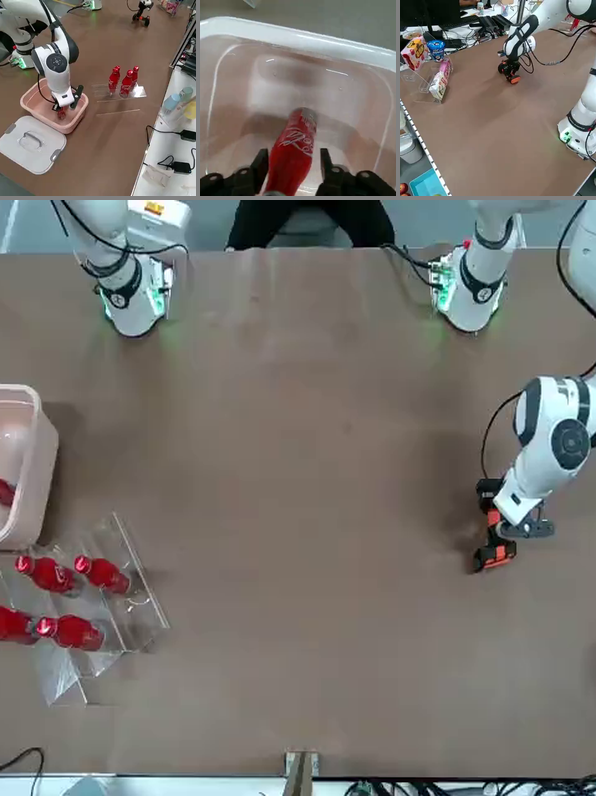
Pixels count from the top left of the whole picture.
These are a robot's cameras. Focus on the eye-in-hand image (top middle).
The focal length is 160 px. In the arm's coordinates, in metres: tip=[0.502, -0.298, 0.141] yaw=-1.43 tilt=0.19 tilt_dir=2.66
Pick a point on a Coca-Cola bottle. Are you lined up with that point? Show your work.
Coca-Cola bottle: pixel (293, 151)
Going straight down, the gripper lands at: (298, 142)
Offset right in the image ~ -0.003 m
Offset up in the image ~ -0.003 m
Image right, in the arm's axes = (cos(yaw), sin(yaw)) = (cos(-1.43), sin(-1.43)) = (0.140, -0.990)
Image up, in the arm's axes = (-sin(yaw), cos(yaw)) = (0.990, 0.140)
Move = offset right * image right + offset up * image up = -0.003 * (0.140, -0.990) + (-0.003) * (0.990, 0.140) = (-0.003, 0.003) m
Target = tip + move = (0.502, -0.298) + (-0.003, 0.003) = (0.499, -0.295) m
Length of the move = sqrt((-0.003)**2 + 0.003**2) = 0.004 m
Lined up (within 0.02 m)? 0.004 < 0.02, so yes
